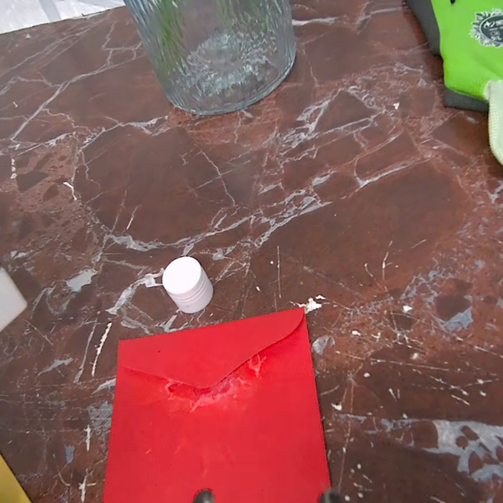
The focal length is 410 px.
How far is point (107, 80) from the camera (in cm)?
41.1
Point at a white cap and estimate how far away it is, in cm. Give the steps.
Pixel: (186, 279)
Edges: (172, 261), (203, 308)
Size in pixels = sqrt((203 - 172)**2 + (308 - 261)**2) = 56 px
Physical size ~ 3.1 cm
Depth = focal length * physical size / size in pixels = 410 * 3.1 / 56 = 22.7 cm
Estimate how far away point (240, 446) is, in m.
0.20
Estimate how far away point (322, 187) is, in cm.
27.7
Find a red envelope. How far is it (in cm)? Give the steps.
Pixel: (218, 419)
Edges: (109, 455), (322, 432)
Size in pixels = sqrt((322 - 109)**2 + (455 - 432)**2) = 214 px
Physical size ~ 10.8 cm
Depth = focal length * physical size / size in pixels = 410 * 10.8 / 214 = 20.7 cm
